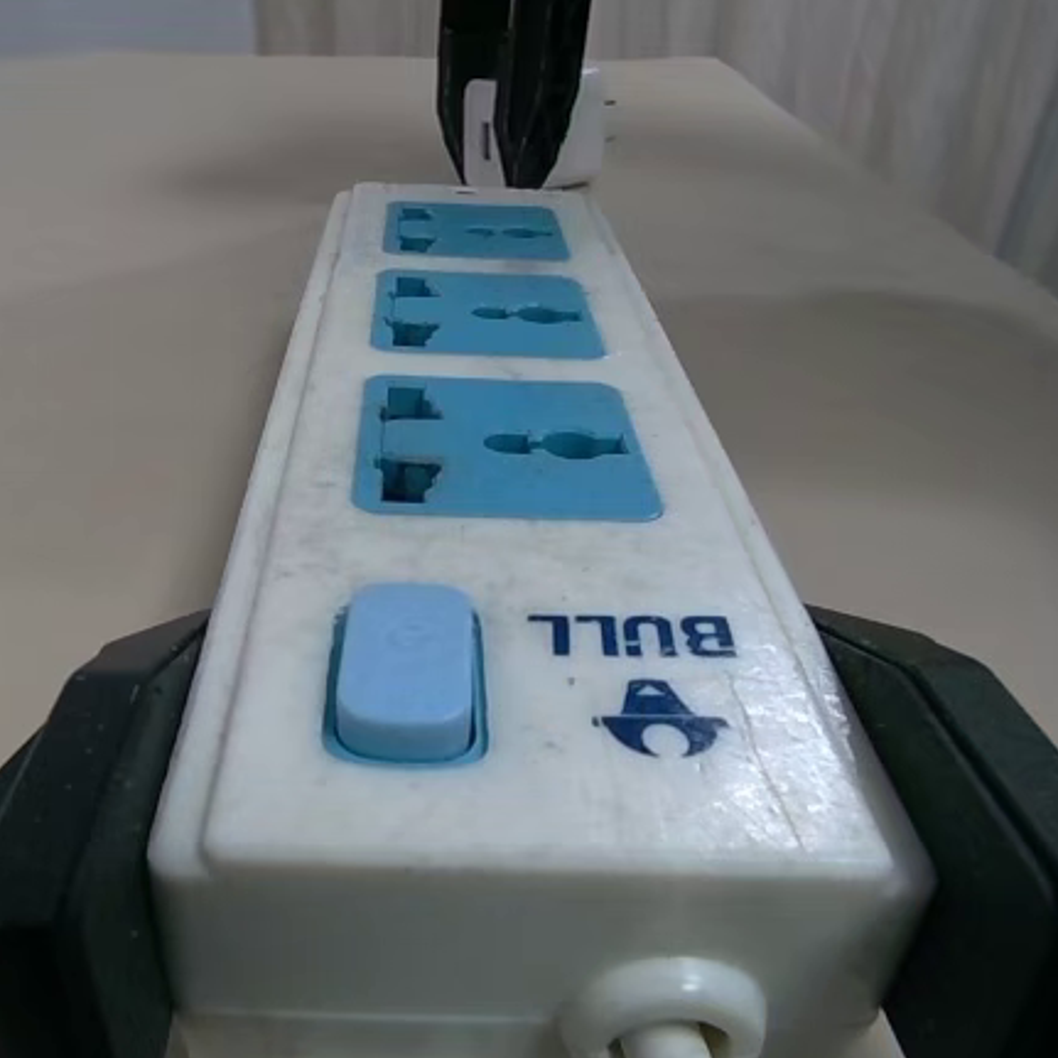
Question: Camera distance of the blue switch? I need it in metres. A rough figure will do.
Answer: about 0.08 metres

Question: What's the range from the camera to the white charger? I need it in metres. A rough figure will do.
Answer: about 0.07 metres

Question: Any idea how wide the blue switch is? I need it in metres. A rough figure will do.
Answer: about 0.01 metres

